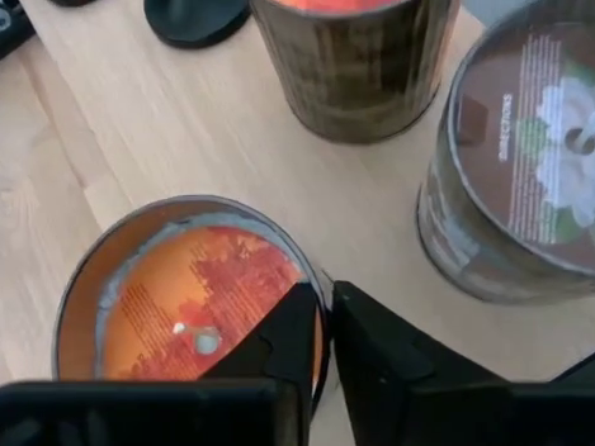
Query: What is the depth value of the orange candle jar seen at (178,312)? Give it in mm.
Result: Around 134 mm.
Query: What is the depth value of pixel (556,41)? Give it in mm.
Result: Around 113 mm.
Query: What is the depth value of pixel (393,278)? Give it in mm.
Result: Around 180 mm.
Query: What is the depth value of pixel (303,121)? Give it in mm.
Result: Around 197 mm.
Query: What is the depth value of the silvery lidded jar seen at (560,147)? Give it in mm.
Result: Around 107 mm.
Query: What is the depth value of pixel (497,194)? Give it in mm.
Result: Around 105 mm.
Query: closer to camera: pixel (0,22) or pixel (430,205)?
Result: Pixel (430,205) is the nearer one.
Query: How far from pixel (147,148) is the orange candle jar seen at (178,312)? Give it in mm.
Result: 119 mm
